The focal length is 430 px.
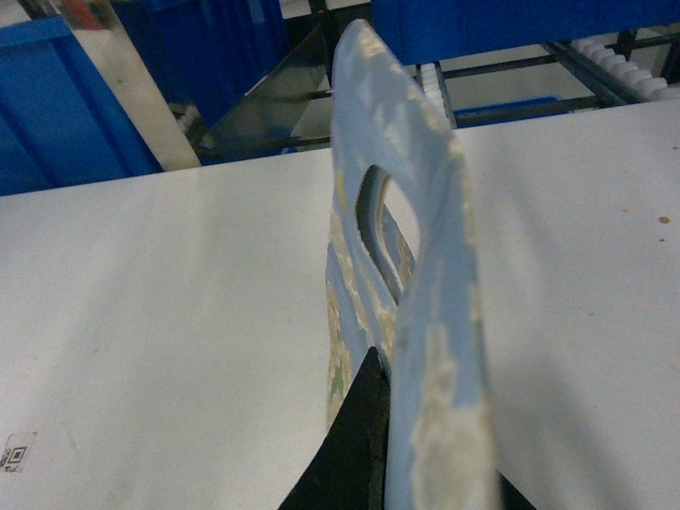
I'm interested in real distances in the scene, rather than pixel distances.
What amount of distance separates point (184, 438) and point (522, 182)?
25.0cm

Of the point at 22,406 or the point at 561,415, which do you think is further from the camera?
the point at 22,406

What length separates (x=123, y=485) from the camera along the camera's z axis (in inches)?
8.02

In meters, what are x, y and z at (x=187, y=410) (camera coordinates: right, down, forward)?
(-0.085, 0.076, 0.223)

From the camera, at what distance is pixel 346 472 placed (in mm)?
64

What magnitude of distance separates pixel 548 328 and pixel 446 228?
0.540ft

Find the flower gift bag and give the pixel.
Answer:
(414, 267)

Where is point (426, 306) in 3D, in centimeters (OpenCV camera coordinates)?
(1.3, 0.7, 7.2)

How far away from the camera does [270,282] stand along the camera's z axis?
26.9 cm

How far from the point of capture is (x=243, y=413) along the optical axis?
0.215 m

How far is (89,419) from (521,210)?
0.904ft

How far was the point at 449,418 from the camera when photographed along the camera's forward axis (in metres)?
0.062

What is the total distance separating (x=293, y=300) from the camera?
0.837 ft

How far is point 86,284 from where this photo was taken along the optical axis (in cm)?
30.7

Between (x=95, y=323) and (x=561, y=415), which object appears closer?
(x=561, y=415)

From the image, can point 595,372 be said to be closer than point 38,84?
Yes

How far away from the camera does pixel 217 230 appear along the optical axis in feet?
1.030

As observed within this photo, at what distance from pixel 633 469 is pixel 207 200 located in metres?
0.312
